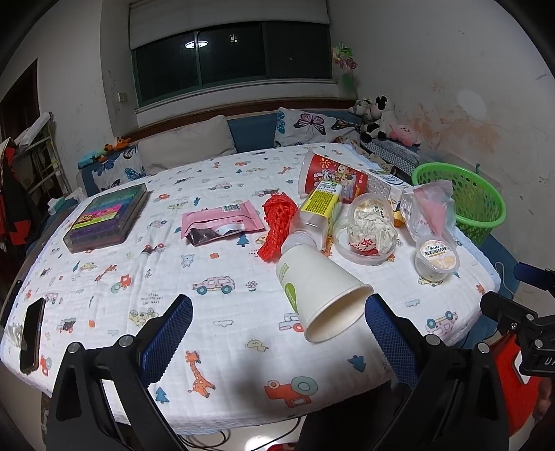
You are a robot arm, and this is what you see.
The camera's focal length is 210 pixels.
closer to viewer the pink wrapper vs the white paper cup = the white paper cup
the pink wrapper major axis length = 12.6 cm
